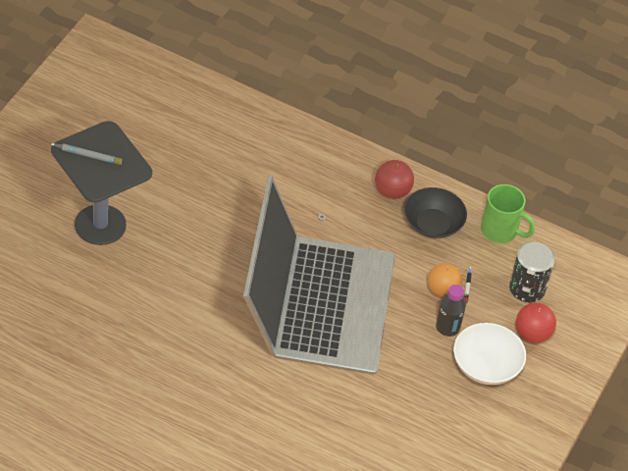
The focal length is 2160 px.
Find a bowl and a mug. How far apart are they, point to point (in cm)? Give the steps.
Bowl: pixel (490, 353), depth ≈ 420.3 cm
Mug: pixel (504, 214), depth ≈ 431.4 cm
Difference in the image plane ≈ 27.5 cm
Depth difference = 431.4 - 420.3 = 11.1 cm
Total distance = sqrt(difference in the image plane^2 + depth difference^2) = sqrt(27.5^2 + 11.1^2) = 29.7 cm
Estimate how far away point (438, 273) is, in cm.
424.6
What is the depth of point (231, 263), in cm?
429.2
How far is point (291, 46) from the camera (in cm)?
561.2
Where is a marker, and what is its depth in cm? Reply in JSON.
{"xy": [89, 153], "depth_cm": 415.7}
